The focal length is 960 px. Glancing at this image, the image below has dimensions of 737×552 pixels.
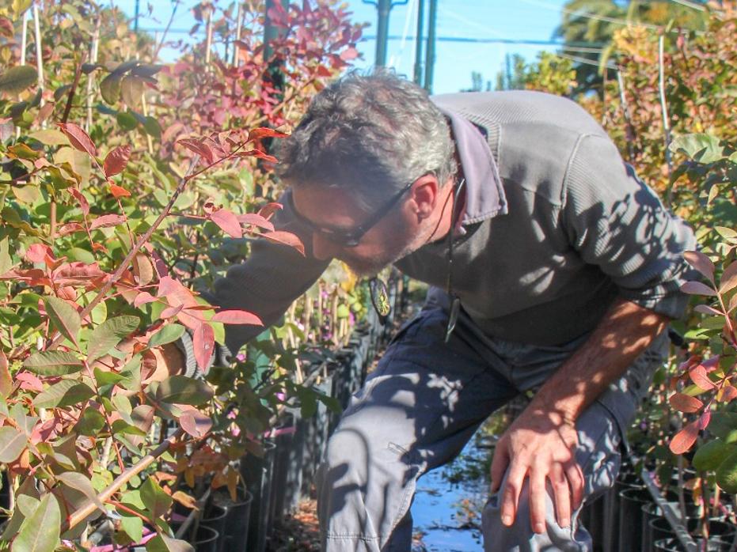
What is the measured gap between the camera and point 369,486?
6.22ft

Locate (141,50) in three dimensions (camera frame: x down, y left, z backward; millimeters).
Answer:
(-916, 921, -3856)

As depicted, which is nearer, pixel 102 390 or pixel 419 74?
pixel 102 390

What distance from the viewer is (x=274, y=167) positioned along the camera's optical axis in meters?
2.86

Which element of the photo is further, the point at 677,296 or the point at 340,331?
the point at 340,331

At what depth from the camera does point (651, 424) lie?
3.55m

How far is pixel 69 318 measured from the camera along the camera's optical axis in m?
1.03

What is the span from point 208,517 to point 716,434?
4.94ft

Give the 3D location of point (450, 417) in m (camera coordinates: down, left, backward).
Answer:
(0.32, -0.19, -2.17)

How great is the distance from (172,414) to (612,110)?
5.37 m

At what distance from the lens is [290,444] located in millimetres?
3189

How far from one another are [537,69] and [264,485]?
342 inches

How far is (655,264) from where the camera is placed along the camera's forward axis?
1969 millimetres

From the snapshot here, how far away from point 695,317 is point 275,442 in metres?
1.36

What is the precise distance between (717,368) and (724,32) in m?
3.20

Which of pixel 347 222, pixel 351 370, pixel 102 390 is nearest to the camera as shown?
pixel 102 390

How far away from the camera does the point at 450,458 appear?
86.7 inches

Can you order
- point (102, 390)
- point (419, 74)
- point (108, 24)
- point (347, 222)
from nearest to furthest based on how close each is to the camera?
point (102, 390)
point (347, 222)
point (108, 24)
point (419, 74)

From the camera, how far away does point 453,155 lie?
6.48 ft

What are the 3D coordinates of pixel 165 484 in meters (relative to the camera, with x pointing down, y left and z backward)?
(0.44, 0.43, -2.00)

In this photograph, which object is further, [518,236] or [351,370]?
[351,370]

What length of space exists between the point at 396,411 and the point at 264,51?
1.71 meters

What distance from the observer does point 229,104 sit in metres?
2.86
